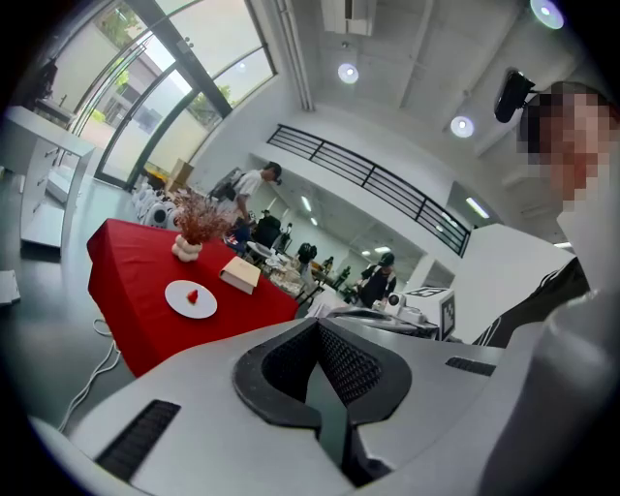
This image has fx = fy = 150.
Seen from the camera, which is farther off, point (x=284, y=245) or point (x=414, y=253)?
Point (x=284, y=245)
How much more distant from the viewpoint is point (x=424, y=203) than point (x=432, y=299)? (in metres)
2.84m
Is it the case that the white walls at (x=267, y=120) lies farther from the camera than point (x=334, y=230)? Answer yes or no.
No
